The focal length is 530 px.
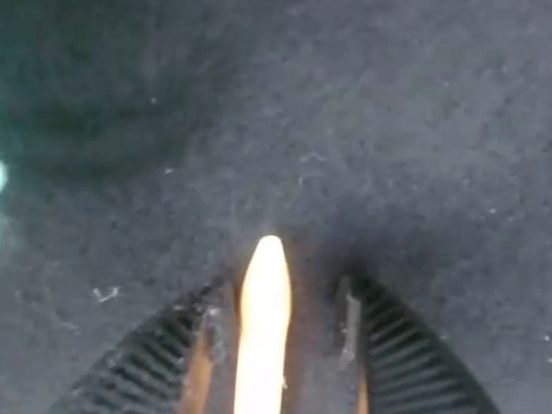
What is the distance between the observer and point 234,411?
0.457 feet

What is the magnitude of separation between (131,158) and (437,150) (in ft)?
0.20

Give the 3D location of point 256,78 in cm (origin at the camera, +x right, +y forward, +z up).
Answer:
(-0.3, 9.8, 2.3)

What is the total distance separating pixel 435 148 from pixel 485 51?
0.02 metres

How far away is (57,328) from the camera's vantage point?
12.7 centimetres

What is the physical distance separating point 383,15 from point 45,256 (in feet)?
0.28

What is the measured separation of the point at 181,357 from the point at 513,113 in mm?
76

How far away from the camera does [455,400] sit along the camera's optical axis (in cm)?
8.8

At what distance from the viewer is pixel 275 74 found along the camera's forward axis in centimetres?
9.7

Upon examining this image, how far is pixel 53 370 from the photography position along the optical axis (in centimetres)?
13.3

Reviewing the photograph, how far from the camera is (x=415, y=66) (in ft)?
0.31

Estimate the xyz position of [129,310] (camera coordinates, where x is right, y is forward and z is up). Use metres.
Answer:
(-0.034, 0.124, -0.024)

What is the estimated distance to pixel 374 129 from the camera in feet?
0.33

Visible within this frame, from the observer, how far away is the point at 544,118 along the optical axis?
97mm

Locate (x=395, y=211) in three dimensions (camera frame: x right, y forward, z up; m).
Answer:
(0.024, 0.106, -0.001)

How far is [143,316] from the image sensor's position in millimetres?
124

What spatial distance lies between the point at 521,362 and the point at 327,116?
0.07 m

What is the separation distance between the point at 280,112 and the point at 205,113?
1.4 centimetres
